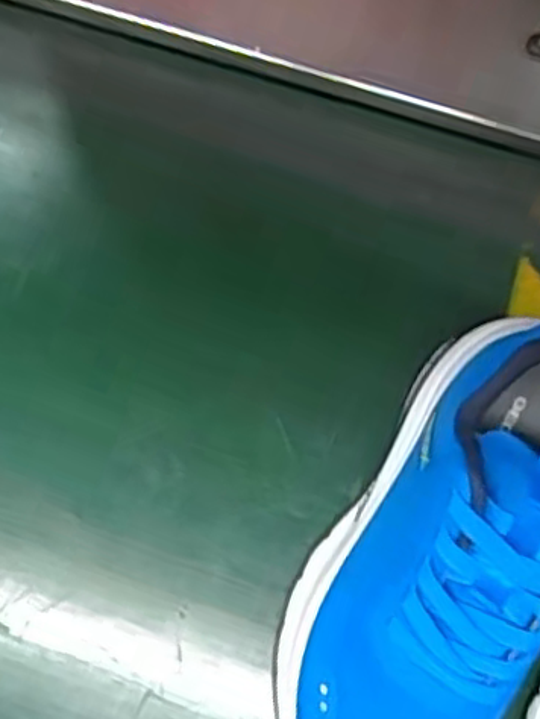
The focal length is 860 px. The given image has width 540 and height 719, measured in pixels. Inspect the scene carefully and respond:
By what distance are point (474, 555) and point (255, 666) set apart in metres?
0.117

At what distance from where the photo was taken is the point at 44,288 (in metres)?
0.397

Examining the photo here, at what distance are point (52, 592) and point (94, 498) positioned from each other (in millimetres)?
44

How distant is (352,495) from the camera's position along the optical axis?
15.26 inches

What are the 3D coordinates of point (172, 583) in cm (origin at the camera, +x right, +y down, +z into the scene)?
(-4.3, 9.7, 37.0)

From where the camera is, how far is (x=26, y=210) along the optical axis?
1.322 feet

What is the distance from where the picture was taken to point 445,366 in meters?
0.369

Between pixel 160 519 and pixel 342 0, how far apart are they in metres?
0.346

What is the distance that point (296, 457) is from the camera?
1.279ft

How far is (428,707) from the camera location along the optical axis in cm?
31.9

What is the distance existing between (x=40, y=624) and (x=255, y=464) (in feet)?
0.381

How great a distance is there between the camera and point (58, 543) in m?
0.370

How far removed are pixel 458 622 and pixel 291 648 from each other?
0.244 feet

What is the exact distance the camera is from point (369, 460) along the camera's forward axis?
39.1cm

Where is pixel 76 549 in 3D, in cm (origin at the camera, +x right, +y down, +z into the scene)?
(-8.5, 8.3, 36.9)

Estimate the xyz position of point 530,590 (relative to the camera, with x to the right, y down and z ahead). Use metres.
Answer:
(0.086, 0.077, 0.299)

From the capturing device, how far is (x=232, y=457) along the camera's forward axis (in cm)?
38.8

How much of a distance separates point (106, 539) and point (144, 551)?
17 millimetres
